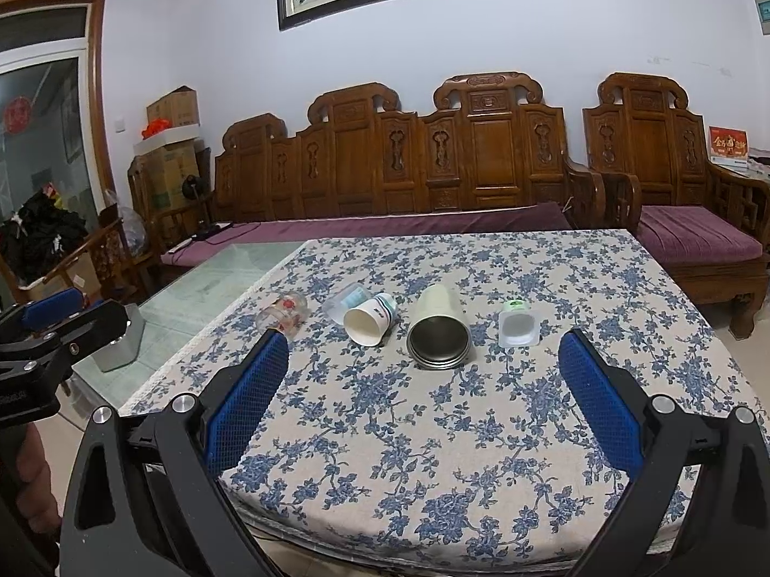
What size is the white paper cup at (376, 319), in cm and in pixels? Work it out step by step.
Real span ≈ 9.3 cm
Edge pixels: (349, 335), (396, 309)
Apparent span = sqrt((396 - 349)^2 + (335 - 309)^2) = 54 px
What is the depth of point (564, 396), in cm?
37.2
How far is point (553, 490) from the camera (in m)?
0.251
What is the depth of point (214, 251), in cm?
140.0
